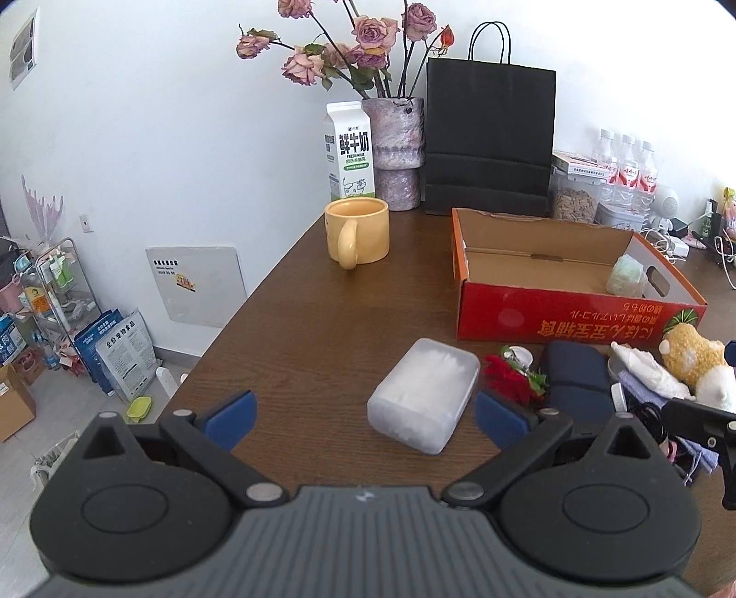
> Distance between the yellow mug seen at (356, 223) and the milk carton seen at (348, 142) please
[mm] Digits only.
227
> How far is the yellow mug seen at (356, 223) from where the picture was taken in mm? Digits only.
463
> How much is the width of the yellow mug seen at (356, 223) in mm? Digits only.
91
